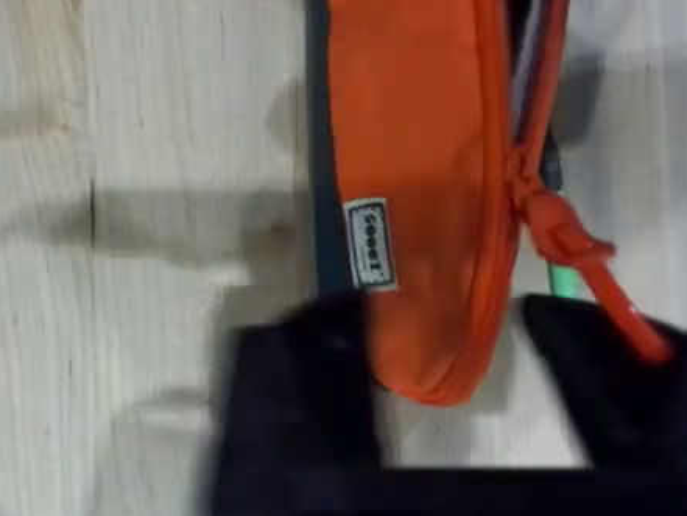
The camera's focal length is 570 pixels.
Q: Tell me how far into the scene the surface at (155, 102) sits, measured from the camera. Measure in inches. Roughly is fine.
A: The camera is 10 inches from the surface at (155, 102).
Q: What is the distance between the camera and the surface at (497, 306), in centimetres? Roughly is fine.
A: The depth is 19 centimetres.
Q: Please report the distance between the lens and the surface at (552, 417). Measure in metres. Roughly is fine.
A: Estimated at 0.28 metres.
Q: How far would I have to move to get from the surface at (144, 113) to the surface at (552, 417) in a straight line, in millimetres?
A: Approximately 242 millimetres.
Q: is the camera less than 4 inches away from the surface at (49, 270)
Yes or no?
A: No
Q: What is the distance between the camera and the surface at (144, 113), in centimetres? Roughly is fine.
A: That's 26 centimetres.
